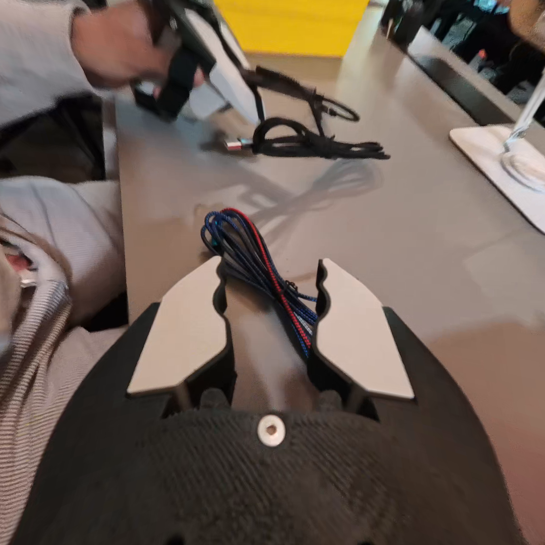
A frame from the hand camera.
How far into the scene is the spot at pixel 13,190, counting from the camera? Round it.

0.29 metres.

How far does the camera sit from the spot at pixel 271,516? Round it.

0.04 metres.

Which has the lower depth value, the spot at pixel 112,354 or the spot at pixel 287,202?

The spot at pixel 112,354.

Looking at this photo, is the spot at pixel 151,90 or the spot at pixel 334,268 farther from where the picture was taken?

The spot at pixel 151,90.

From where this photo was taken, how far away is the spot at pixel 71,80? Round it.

0.22 metres.

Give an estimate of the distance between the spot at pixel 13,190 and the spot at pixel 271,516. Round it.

0.44 metres.

